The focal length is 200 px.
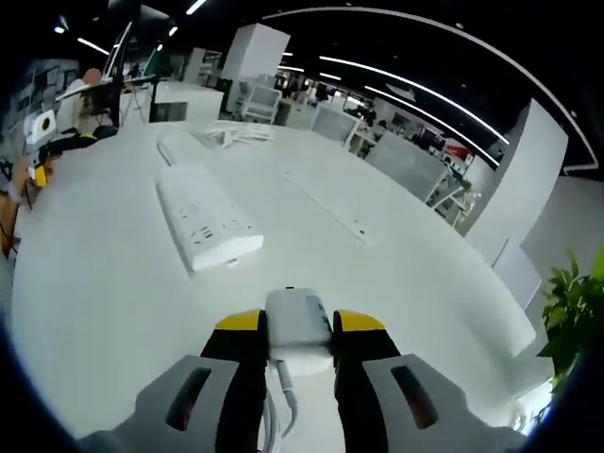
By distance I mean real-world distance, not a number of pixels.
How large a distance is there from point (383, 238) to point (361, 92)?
4768mm

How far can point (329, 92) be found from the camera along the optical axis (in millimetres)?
3917

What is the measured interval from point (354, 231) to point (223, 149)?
373 mm

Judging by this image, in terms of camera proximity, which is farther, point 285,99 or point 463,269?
point 285,99

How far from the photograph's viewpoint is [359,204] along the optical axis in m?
0.458

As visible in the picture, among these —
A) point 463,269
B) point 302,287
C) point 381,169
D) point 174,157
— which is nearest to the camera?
point 302,287

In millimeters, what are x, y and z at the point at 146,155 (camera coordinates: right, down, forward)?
(-342, -155, 321)

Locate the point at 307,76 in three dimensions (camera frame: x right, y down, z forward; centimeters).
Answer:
(13.0, -365.2, 390.7)

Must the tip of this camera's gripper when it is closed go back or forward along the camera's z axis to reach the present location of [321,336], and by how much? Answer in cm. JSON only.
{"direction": "back", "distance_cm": 4.0}

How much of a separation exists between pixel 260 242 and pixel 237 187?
0.492 ft

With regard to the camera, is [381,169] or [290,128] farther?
[381,169]

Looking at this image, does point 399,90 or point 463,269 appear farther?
point 399,90

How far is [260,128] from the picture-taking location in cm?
53.8

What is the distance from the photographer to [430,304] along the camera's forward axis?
268 mm

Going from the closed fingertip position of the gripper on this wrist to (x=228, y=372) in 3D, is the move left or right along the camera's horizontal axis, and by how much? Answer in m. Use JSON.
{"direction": "left", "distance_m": 0.037}

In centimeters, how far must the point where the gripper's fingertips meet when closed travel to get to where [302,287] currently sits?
9.7

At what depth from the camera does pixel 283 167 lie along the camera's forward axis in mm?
476

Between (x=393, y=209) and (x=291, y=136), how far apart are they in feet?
1.678

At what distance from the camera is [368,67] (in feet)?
10.290

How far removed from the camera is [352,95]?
3.864 metres

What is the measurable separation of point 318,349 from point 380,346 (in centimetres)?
3.1

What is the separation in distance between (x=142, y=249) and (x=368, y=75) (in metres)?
5.021

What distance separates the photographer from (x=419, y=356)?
0.183 m

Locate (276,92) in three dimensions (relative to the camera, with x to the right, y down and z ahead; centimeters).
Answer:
(-36.6, -196.4, 244.4)

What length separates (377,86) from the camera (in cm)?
349.1

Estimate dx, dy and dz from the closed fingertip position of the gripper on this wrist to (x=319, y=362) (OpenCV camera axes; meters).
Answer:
(-0.002, 0.016, -0.042)

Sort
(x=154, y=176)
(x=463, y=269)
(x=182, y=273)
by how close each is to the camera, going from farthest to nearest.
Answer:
(x=463, y=269) → (x=154, y=176) → (x=182, y=273)
